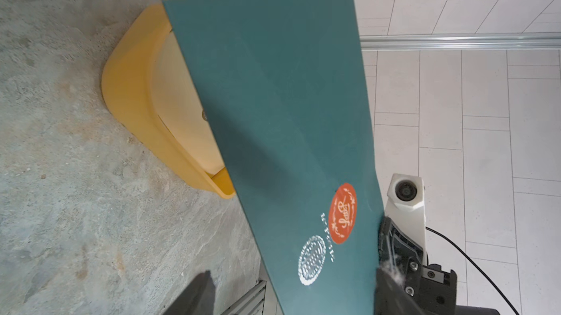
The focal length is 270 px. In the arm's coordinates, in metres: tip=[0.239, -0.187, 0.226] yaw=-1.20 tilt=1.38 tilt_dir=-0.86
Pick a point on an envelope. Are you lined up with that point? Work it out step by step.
Envelope: at (288, 126)
Where the gripper would land if lowered straight down: (267, 274)
Error right in the image: about 0.020 m
Error up in the image: about 0.048 m
Image right, in the arm's axes = (cos(yaw), sin(yaw)) = (cos(-1.20), sin(-1.20)) = (0.362, -0.932)
Image up, in the arm's axes = (-sin(yaw), cos(yaw)) = (0.932, 0.362)
Move = error right * image right + error up * image up = 0.020 * (0.362, -0.932) + 0.048 * (0.932, 0.362) = (0.052, -0.001) m
New position = tip + move = (0.239, -0.187) + (0.052, -0.001) = (0.291, -0.188) m
Length of the move = sqrt(0.052^2 + (-0.001)^2) = 0.052 m
Lined up (within 0.02 m)? 0.052 >= 0.02, so no
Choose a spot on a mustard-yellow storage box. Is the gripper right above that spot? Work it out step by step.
Mustard-yellow storage box: at (129, 85)
Where the gripper would land if lowered straight down: (267, 274)
Error right in the image: about 0.110 m, ignoring height (the point only appears left of the landing spot because of the viewpoint)
Error up in the image: about 0.066 m
Image right, in the arm's axes = (cos(yaw), sin(yaw)) = (cos(-1.20), sin(-1.20)) = (0.362, -0.932)
Image up, in the arm's axes = (-sin(yaw), cos(yaw)) = (0.932, 0.362)
Move = error right * image right + error up * image up = 0.110 * (0.362, -0.932) + 0.066 * (0.932, 0.362) = (0.101, -0.079) m
New position = tip + move = (0.239, -0.187) + (0.101, -0.079) = (0.340, -0.266) m
Length of the move = sqrt(0.101^2 + (-0.079)^2) = 0.128 m
Lined up (within 0.02 m)? 0.128 >= 0.02, so no
